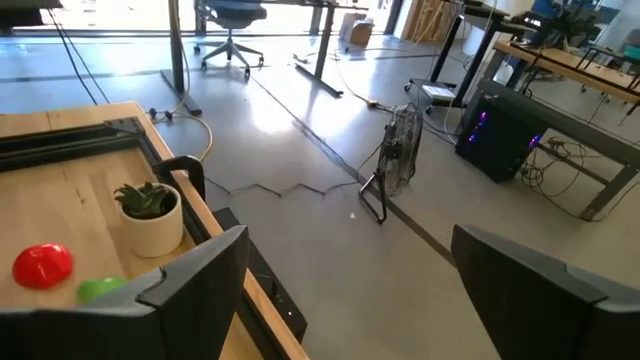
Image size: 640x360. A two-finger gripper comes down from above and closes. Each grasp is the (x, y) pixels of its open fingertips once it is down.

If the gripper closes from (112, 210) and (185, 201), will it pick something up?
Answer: Yes

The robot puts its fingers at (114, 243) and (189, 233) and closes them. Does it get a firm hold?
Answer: No

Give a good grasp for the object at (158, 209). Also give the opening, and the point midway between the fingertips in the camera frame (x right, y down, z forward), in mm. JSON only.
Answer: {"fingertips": [[113, 218], [187, 205]], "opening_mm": 90, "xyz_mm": [-236, 43, 437]}

